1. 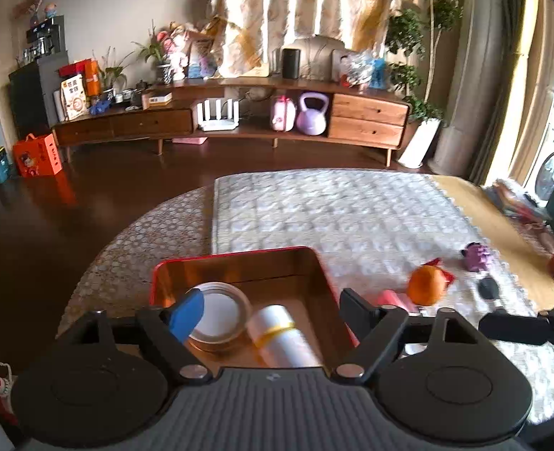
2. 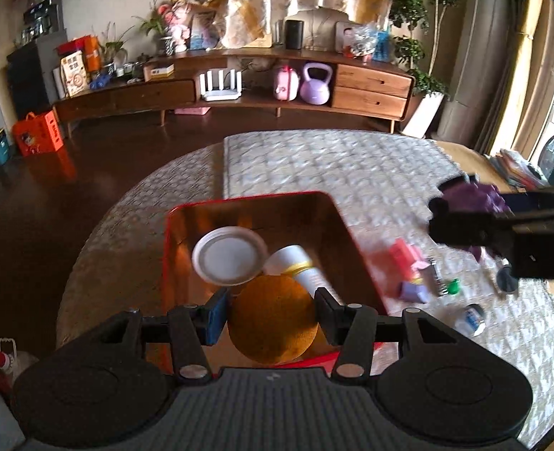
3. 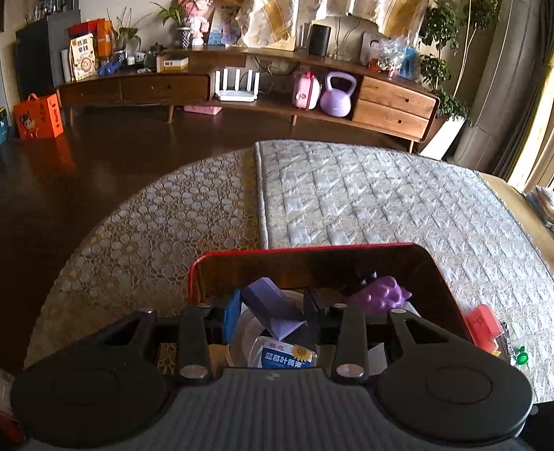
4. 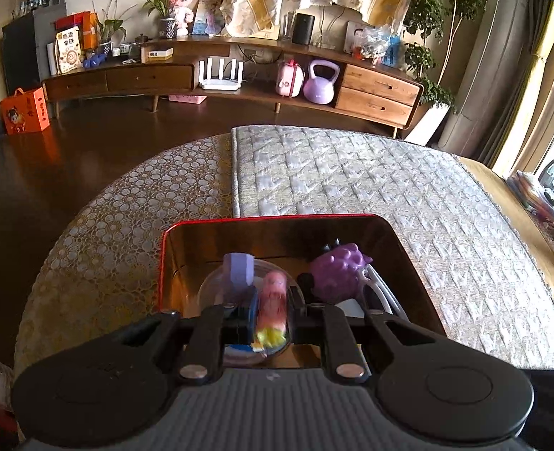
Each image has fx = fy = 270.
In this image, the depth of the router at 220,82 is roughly 144 centimeters.
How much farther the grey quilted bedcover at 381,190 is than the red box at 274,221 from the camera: 16 centimeters.
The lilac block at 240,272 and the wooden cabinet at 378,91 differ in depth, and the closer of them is the lilac block.
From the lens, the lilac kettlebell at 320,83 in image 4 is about 137 centimeters away.
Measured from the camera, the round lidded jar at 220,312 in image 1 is 27 centimeters away.
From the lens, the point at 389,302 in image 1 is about 30 centimeters away.
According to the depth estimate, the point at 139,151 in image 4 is 120 centimeters from the camera.
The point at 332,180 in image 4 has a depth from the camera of 36 centimeters.
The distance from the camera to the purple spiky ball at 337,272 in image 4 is 19 centimeters.
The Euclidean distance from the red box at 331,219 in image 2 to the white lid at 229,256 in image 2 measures 12 centimeters.
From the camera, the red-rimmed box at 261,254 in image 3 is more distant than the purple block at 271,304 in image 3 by 3 centimeters.
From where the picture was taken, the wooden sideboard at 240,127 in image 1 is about 168 centimeters away.
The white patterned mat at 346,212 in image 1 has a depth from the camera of 47 centimeters.
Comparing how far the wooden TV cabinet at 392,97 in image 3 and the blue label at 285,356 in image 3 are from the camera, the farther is the wooden TV cabinet.
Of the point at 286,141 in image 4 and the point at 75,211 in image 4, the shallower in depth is the point at 286,141 in image 4.
